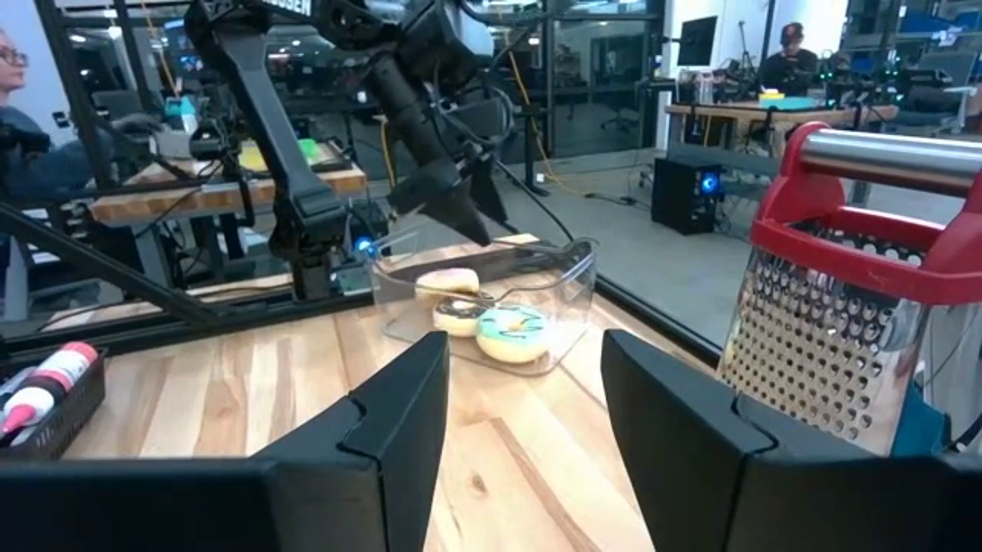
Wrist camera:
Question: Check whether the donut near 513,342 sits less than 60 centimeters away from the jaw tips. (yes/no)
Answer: yes

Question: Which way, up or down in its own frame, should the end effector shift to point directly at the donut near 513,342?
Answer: down

